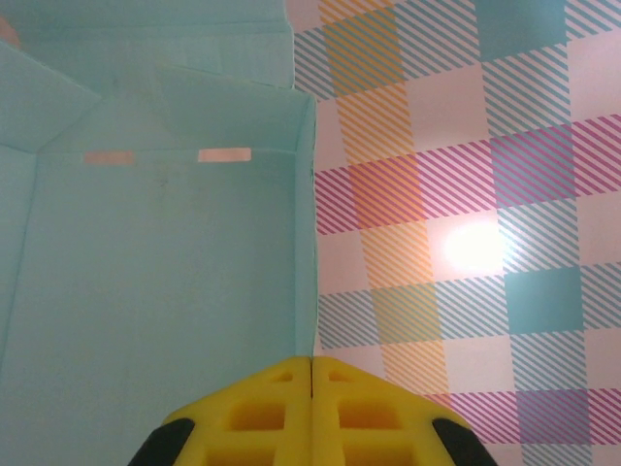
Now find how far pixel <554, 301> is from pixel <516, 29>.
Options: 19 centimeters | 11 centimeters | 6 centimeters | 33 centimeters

33 centimeters

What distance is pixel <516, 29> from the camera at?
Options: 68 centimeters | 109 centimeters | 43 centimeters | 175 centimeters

43 centimeters

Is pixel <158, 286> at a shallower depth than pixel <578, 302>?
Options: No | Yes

Yes

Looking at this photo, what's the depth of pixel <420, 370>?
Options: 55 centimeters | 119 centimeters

55 centimeters

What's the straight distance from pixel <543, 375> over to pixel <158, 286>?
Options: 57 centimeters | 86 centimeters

57 centimeters

